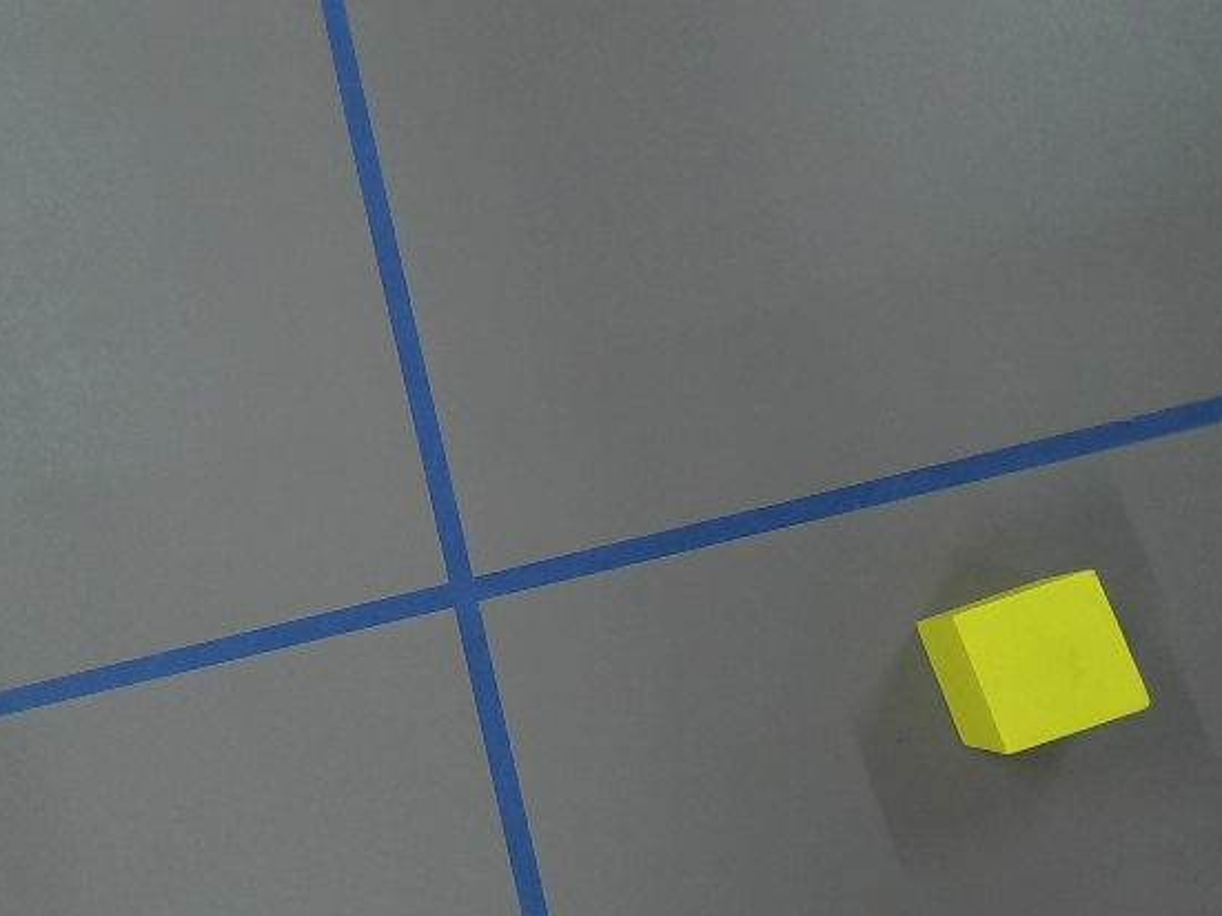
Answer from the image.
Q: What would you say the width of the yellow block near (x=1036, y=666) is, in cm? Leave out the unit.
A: 6.4
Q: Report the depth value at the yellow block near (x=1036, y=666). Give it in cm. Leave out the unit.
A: 34.7
